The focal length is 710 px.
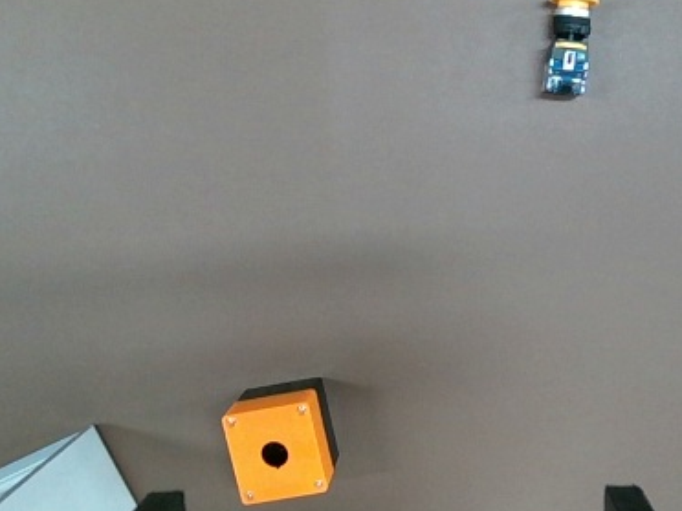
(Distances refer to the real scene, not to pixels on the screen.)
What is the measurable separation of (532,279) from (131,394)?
369 millimetres

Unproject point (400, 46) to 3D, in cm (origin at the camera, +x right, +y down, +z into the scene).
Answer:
(4.9, -17.1, 57.6)

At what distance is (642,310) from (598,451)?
133mm

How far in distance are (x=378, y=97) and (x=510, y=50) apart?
115mm

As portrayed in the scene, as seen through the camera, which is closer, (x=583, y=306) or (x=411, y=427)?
(x=583, y=306)

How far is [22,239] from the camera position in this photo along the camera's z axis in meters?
0.65

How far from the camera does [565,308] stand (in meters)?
0.59

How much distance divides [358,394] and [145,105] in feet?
1.00

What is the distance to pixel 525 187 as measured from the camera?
57.9cm

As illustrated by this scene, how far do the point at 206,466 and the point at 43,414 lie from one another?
0.15m

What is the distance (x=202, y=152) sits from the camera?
617 mm

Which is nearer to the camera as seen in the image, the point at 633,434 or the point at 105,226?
the point at 633,434

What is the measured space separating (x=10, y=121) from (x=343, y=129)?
0.28 m

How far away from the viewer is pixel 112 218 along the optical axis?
638mm

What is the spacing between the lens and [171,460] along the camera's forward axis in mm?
667

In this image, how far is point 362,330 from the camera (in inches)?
24.44

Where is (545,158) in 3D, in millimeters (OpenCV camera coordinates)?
(169, -81, 572)

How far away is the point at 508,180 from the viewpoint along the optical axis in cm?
58.0

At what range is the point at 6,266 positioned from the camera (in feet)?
2.17

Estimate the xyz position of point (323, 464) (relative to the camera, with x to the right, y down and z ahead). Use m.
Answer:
(-0.013, 0.169, 0.583)

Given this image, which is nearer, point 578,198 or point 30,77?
point 578,198
